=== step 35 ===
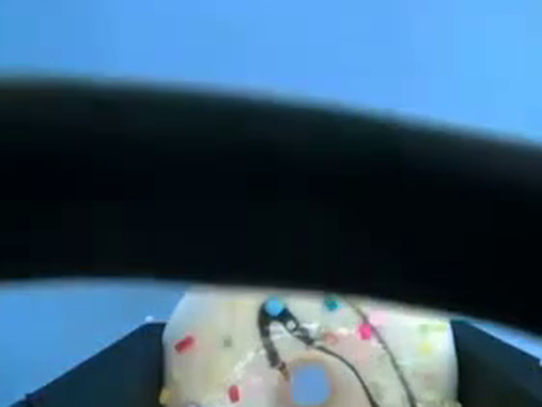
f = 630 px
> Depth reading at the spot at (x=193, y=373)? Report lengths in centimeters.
8.7
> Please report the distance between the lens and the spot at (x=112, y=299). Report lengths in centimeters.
12.9
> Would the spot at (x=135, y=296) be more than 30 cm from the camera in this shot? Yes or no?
no
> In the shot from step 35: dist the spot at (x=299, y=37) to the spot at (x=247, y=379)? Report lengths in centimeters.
6.4
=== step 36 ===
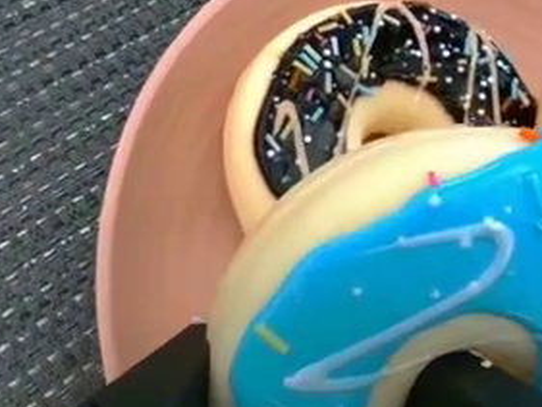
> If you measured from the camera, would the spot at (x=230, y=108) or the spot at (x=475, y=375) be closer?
spot at (x=475, y=375)
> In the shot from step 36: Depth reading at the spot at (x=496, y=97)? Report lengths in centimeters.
15.5
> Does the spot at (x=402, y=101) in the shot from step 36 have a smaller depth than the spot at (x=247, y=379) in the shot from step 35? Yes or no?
no
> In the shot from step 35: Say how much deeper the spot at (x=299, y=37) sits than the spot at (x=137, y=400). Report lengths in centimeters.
3.5
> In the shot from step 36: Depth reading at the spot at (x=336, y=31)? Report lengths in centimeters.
14.8
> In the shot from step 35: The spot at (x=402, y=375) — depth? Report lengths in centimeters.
8.6
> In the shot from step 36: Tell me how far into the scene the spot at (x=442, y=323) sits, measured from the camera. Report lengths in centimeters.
8.0
